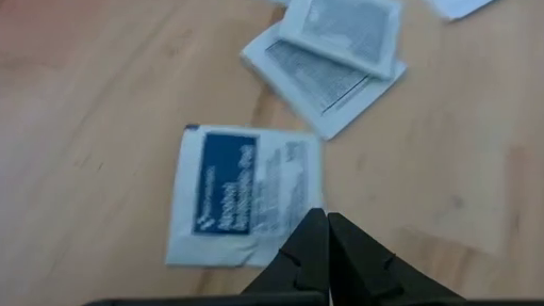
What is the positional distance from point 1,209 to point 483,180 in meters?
0.167

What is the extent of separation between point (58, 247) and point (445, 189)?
0.435ft

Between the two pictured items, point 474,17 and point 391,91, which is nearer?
point 391,91

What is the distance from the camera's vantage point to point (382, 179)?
0.125m

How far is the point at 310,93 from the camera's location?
0.448ft

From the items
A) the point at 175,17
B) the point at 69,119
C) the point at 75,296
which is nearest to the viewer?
the point at 75,296

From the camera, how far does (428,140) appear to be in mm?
134

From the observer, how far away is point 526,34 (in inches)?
6.40

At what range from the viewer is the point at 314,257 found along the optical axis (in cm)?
7.3

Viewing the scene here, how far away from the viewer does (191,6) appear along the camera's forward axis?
14.9cm

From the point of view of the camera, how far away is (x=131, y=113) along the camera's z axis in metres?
0.127

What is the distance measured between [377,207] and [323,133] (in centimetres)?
3.4

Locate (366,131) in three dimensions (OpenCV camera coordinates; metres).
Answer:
(0.037, -0.008, 0.133)

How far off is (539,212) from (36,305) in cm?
17.5

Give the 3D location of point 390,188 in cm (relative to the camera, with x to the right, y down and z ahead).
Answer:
(4.4, 1.3, 12.4)

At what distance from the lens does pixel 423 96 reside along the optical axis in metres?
0.142

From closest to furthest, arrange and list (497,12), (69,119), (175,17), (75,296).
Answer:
(75,296) < (69,119) < (175,17) < (497,12)

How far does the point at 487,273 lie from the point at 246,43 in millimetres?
127

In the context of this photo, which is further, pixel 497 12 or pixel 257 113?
pixel 497 12

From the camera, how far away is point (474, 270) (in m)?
0.115

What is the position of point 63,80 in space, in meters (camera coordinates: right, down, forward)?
(-0.074, -0.026, 0.130)

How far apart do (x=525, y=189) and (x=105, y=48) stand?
173mm
